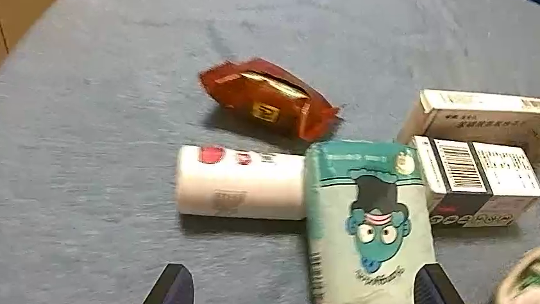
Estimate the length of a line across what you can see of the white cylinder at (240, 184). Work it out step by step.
True size ≈ 2.9 cm
Opposite edges: (239, 218), (242, 150)
Size in the image = √((242 - 239)² + (218 - 150)²) = 68 px
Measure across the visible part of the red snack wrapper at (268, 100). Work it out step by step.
True size ≈ 3.3 cm
Opposite edges: (257, 123), (284, 69)
Size in the image = √((284 - 257)² + (123 - 69)²) = 60 px
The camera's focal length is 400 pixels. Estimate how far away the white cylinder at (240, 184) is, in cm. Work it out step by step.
Depth = focal length × true size / size in the image = 400 × 2.9 / 68 = 17.1 cm
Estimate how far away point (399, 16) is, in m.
0.352
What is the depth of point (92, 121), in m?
0.199
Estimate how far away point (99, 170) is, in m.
0.181
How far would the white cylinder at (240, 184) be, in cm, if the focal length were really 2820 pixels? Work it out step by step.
Depth = focal length × true size / size in the image = 2820 × 2.9 / 68 = 120.3 cm
